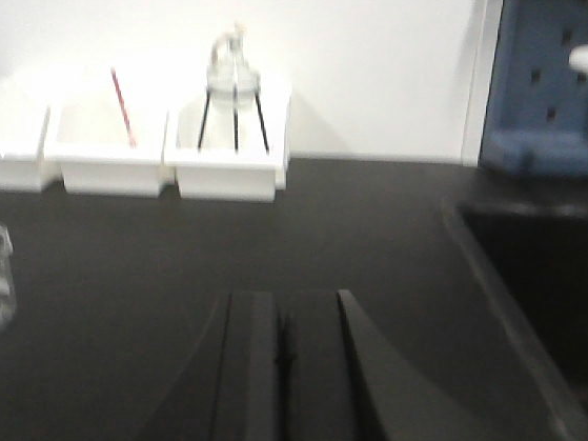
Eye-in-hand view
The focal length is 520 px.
Operator: Verify: the spot at pixel column 264, row 182 has smaller depth from the camera than the spot at pixel column 319, row 33. Answer yes or no.
Robot: Yes.
Operator: Verify: the spot at pixel column 275, row 274 has smaller depth from the camera than the spot at pixel column 430, row 403. Answer yes or no.
Robot: No.
Operator: Verify: the spot at pixel column 352, row 217 has smaller depth from the camera than the spot at pixel column 584, row 163. Answer yes or no.
Robot: Yes.
Operator: Along the viewing direction, how far away is the spot at pixel column 223, row 61? Measure in centimeters.
Robot: About 71.8 centimetres.
Operator: Measure the spot at pixel column 275, row 274 to the spot at pixel column 430, row 403, straight line. Measure in centimeters.
Robot: About 46.6 centimetres.
